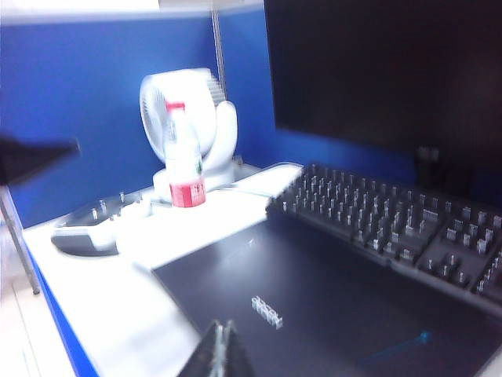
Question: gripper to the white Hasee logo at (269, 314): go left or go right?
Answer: From what I can see, right.

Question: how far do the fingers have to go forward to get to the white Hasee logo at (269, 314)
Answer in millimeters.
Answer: 199 millimetres.

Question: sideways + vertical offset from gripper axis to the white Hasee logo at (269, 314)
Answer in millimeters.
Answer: It's 20 millimetres to the right and 241 millimetres down.

